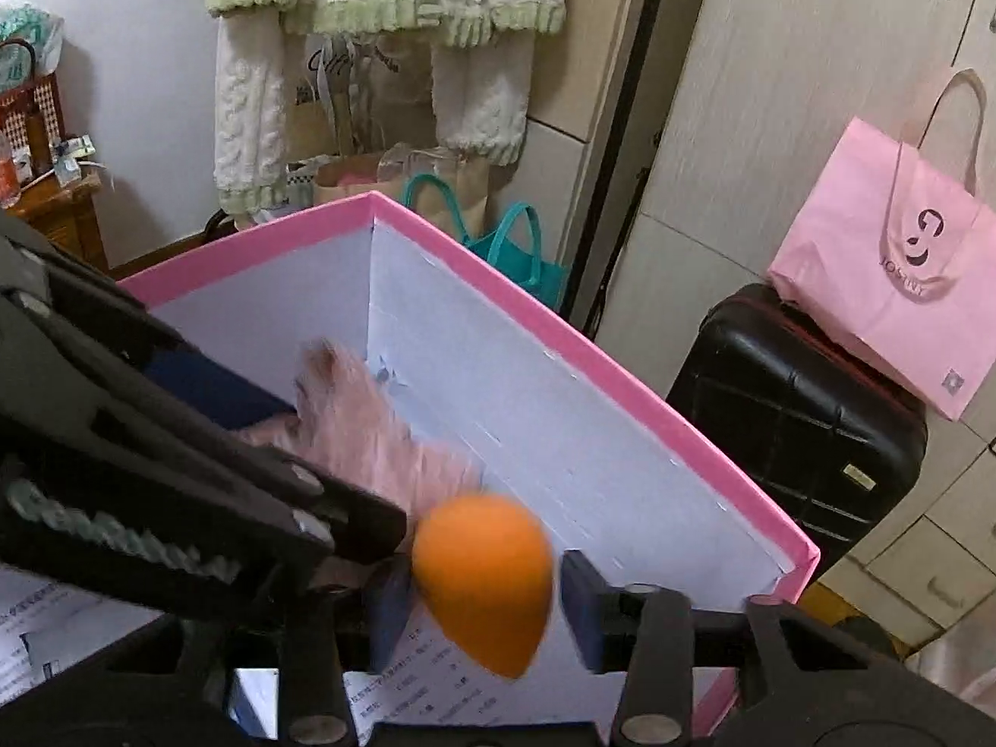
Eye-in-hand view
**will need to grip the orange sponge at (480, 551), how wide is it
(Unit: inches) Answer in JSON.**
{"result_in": 1.3}

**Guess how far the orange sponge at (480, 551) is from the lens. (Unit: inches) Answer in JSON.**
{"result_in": 5.1}

